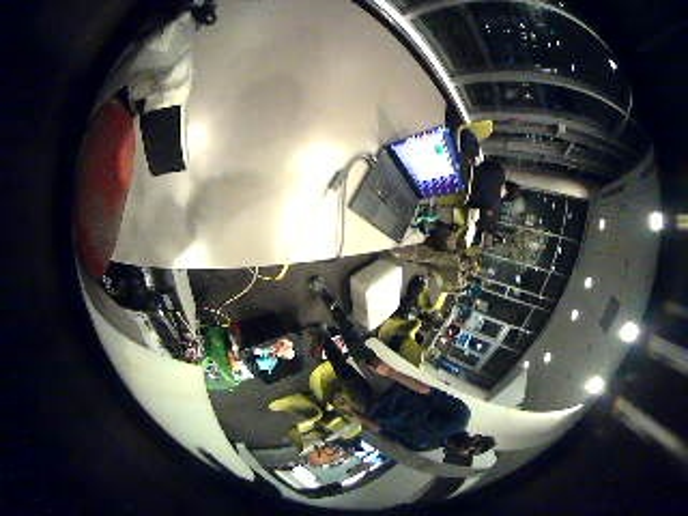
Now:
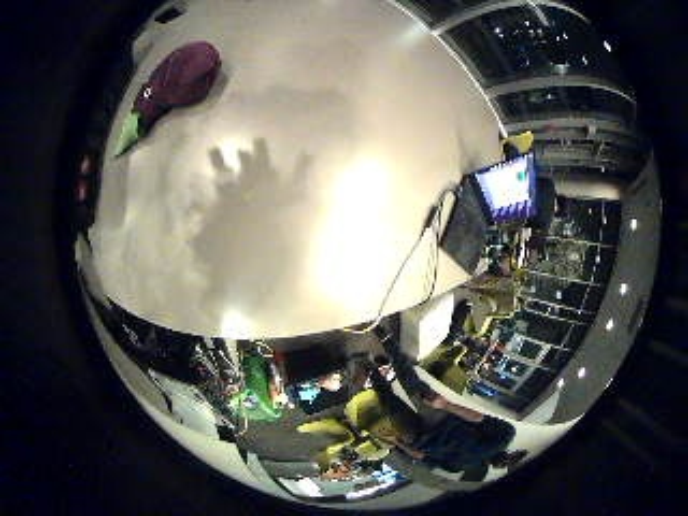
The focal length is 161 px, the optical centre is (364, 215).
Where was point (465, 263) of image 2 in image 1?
[385, 228]
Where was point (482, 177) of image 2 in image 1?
[399, 148]
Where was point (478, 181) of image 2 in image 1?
[396, 153]
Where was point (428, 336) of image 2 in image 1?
[377, 306]
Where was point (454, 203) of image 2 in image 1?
[367, 170]
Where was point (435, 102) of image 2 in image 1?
[353, 80]
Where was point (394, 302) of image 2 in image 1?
[301, 251]
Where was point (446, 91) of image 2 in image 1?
[372, 70]
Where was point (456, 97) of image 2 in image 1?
[386, 76]
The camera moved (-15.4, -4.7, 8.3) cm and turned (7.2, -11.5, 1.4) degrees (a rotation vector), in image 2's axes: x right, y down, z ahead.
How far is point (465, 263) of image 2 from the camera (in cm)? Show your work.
Same point in image 1: (385, 228)
Lens distortion: too large to triangulate
Estimated depth ~ 50.6 cm
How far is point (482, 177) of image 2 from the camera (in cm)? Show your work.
Same point in image 1: (399, 148)
Lens distortion: too large to triangulate
Estimated depth ~ 43.2 cm
